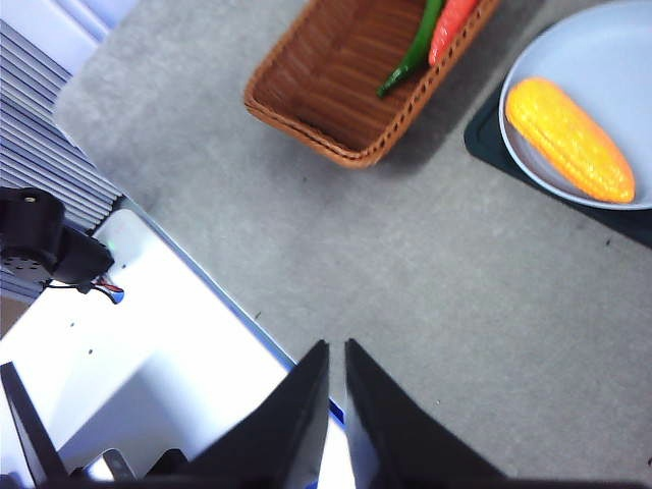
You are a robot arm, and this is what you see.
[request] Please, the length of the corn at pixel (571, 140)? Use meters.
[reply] Roughly 0.135 m
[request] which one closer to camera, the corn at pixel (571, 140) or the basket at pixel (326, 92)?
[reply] The corn
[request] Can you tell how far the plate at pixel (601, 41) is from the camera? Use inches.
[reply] Roughly 16.9 in
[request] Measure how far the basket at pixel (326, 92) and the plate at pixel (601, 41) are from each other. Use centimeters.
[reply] Roughly 28.0 cm
